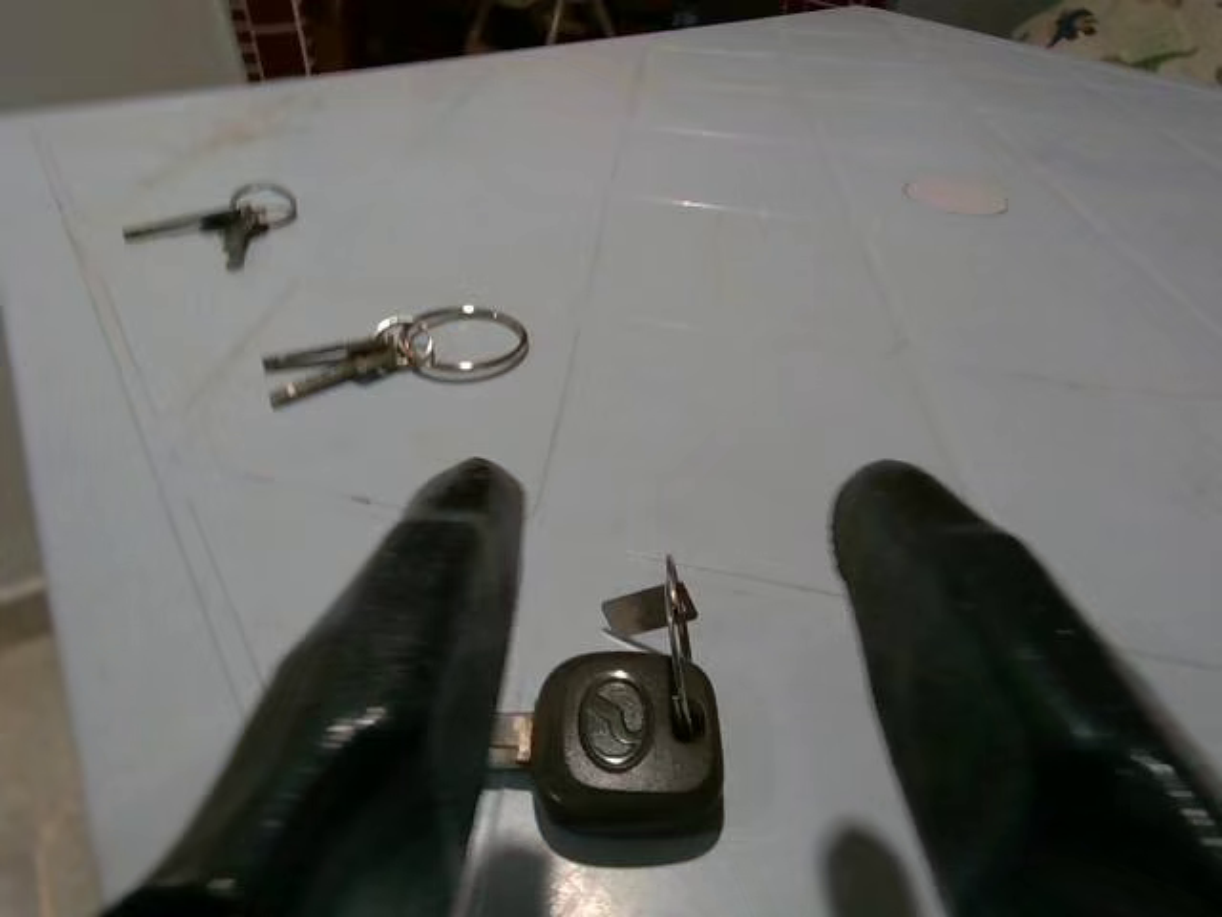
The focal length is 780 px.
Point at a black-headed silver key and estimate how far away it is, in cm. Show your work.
Location: (617, 746)
Endpoints: (576, 657), (719, 809)
Span in the image = sqrt((719 - 576)**2 + (809 - 657)**2) = 209 px
Real span ~ 3.8 cm
Depth = focal length * real span / span in the image = 780 * 3.8 / 209 = 14.2 cm
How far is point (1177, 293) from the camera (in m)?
0.308
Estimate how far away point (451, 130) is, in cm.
44.6
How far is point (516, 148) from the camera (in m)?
0.424
